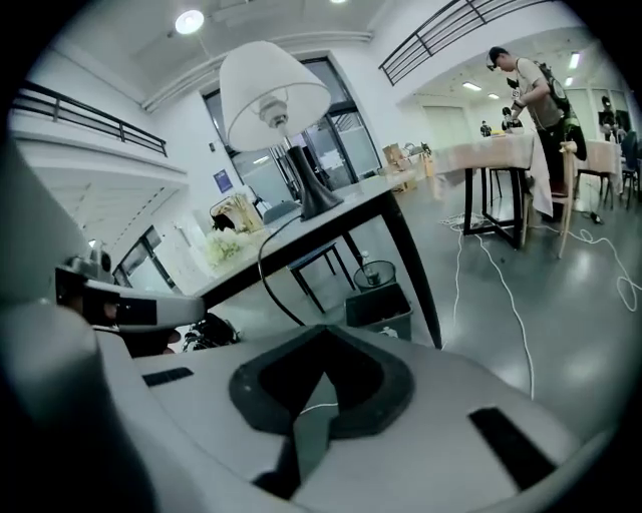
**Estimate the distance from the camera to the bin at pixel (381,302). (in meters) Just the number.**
0.67

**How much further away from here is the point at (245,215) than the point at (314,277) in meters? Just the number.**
1.29

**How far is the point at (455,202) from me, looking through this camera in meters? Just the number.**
1.57

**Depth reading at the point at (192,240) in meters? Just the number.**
2.55

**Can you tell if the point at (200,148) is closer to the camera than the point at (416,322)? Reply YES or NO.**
NO

